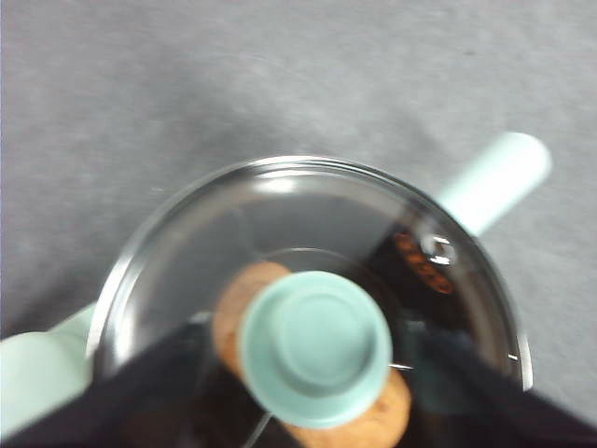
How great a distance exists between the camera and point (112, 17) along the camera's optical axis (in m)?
0.381

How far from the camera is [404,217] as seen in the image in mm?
194

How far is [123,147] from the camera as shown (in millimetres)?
339

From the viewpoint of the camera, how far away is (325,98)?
14.32 inches

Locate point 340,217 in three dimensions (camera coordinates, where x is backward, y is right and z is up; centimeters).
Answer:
(-20.3, 1.7, 0.3)

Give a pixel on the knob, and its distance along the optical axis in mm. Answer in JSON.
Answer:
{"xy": [316, 348], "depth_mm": 118}

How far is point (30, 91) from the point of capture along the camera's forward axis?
13.83 inches

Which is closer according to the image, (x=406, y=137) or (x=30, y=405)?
(x=30, y=405)

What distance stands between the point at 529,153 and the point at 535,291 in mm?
145

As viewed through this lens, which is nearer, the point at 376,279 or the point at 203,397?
the point at 203,397

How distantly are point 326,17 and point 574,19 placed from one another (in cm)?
24.0

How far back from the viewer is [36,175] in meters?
0.327

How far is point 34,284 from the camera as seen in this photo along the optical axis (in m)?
0.300

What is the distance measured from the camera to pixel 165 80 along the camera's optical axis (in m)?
0.361

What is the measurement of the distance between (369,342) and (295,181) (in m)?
0.090

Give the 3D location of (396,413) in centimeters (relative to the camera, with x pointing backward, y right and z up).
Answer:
(-16.8, 3.6, -7.4)

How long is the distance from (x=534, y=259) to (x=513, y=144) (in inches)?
5.69

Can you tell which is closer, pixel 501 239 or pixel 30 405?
pixel 30 405
